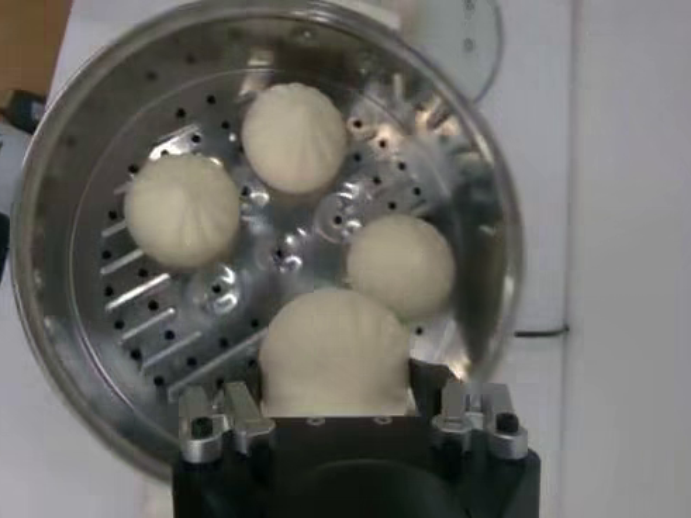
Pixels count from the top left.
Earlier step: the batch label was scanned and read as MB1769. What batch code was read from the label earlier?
The batch code read earlier was MB1769.
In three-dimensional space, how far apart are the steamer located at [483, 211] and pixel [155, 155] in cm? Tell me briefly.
The distance from the steamer located at [483, 211] to pixel [155, 155] is 23.3 centimetres.
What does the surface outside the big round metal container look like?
It is mostly a plain white or pale grey surface.
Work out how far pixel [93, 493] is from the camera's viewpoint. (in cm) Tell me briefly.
From where the picture was taken, pixel [93, 493] is about 40.5 centimetres away.
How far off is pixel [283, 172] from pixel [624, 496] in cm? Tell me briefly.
A string stretched from pixel [624, 496] to pixel [283, 172] would measure 50.4 centimetres.
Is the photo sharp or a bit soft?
The photo is a bit soft and lacks fine detail.
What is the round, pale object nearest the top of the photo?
It is a white steamed bun with a pleated top.
